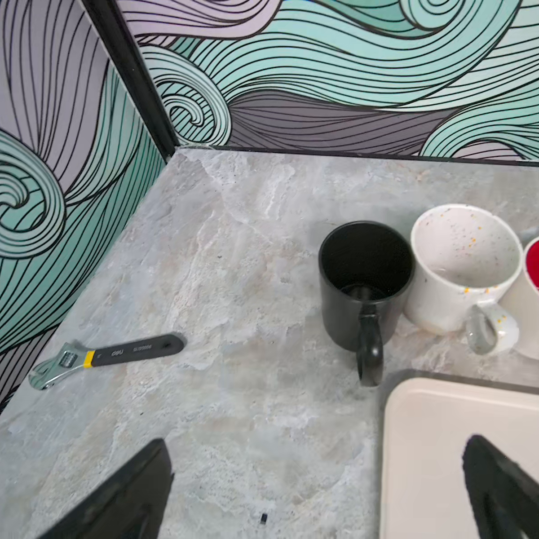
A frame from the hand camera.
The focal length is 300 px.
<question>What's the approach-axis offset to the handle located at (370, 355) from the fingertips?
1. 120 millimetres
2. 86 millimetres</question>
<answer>1</answer>
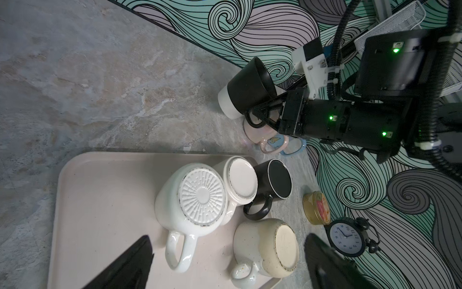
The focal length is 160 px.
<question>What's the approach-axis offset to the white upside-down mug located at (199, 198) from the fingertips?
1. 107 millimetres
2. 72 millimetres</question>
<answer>1</answer>
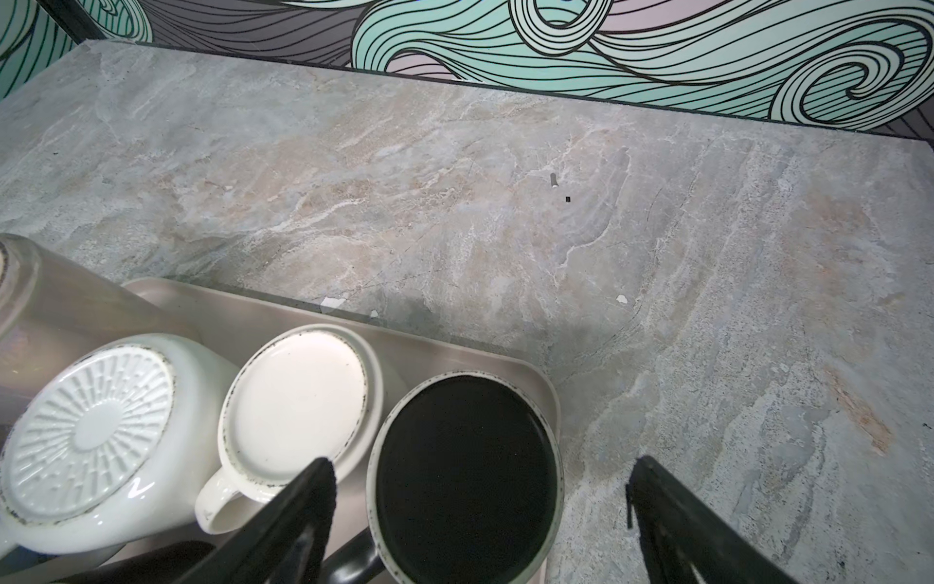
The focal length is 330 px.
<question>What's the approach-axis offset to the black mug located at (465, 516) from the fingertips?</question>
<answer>13 millimetres</answer>
